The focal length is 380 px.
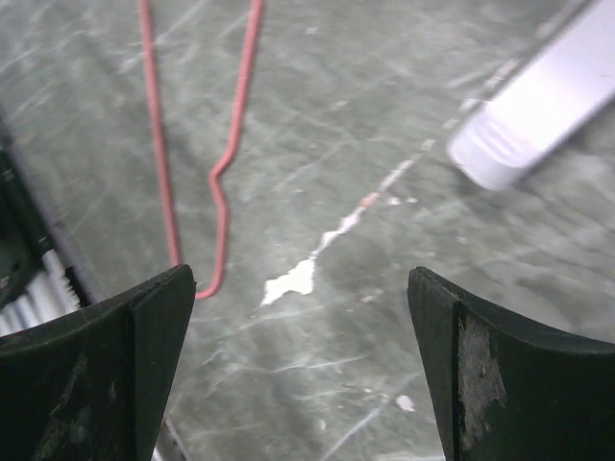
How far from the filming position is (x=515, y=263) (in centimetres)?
16.2

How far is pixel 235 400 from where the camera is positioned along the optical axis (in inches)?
8.56

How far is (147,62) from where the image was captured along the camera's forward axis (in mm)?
256

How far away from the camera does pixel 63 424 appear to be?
0.072 metres

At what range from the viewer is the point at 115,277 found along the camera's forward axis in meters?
0.262

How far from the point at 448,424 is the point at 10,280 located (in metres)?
0.336

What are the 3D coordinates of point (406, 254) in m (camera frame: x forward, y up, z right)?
(0.181, -0.013, 0.044)

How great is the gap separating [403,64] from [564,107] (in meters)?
0.076

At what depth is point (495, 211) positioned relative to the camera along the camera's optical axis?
16.6 centimetres

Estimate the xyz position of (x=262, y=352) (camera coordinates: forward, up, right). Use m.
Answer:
(0.211, -0.070, -0.029)

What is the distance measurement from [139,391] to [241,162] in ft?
0.476

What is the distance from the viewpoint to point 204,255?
0.231 metres

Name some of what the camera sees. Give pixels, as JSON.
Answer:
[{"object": "pink hanger", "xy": [222, 215]}]

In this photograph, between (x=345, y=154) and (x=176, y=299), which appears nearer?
(x=176, y=299)

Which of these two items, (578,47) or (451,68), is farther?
(451,68)

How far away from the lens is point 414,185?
0.592 ft

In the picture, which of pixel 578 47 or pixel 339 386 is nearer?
pixel 578 47

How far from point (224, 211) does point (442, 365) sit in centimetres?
15.5
